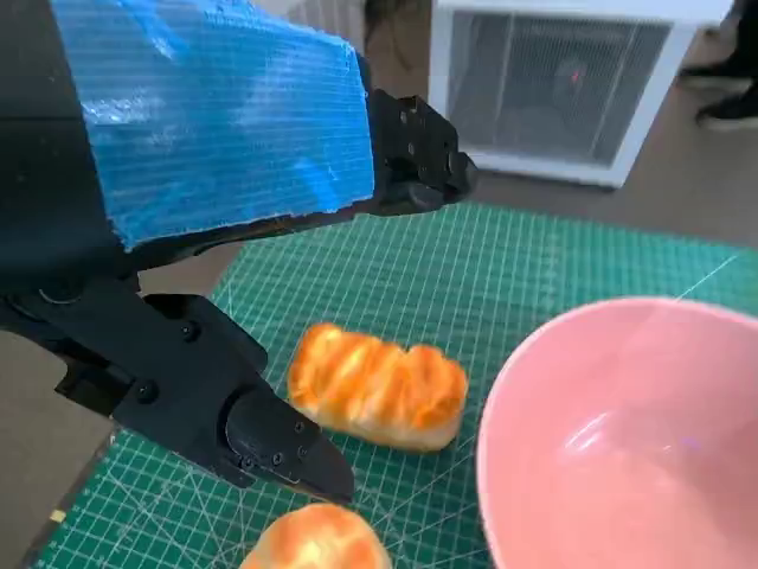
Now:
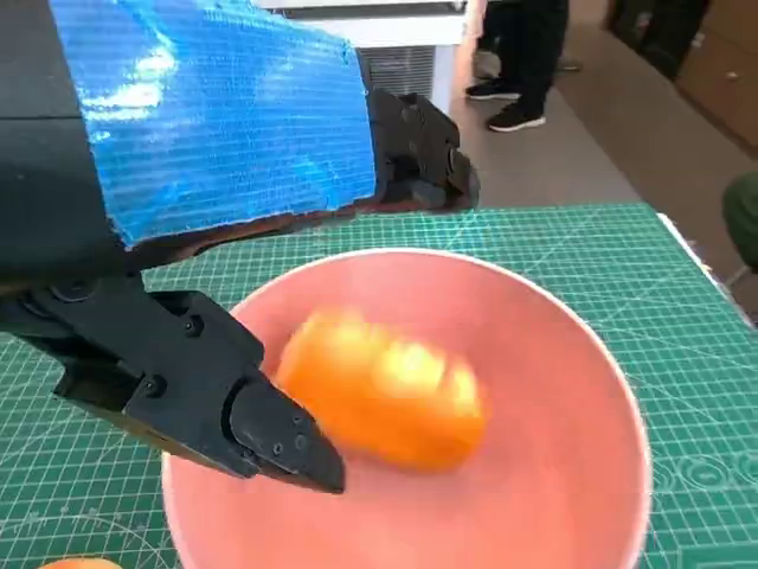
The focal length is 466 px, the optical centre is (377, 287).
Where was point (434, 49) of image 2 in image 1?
[672, 23]
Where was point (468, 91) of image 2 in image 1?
[686, 75]
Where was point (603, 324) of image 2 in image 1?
out of view
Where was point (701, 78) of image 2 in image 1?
out of view
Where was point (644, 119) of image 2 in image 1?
out of view
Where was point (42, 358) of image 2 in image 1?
[292, 303]
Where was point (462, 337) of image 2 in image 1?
[740, 411]
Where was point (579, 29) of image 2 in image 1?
out of view
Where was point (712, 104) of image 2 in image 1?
out of view
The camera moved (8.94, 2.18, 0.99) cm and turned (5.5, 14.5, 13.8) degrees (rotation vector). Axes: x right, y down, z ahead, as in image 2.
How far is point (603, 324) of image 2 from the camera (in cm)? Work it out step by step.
In image 1: out of view, so can't triangulate
Estimated depth ≈ 34.5 cm
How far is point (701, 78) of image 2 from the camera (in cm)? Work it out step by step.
In image 1: out of view, so can't triangulate
Estimated depth ≈ 209.9 cm
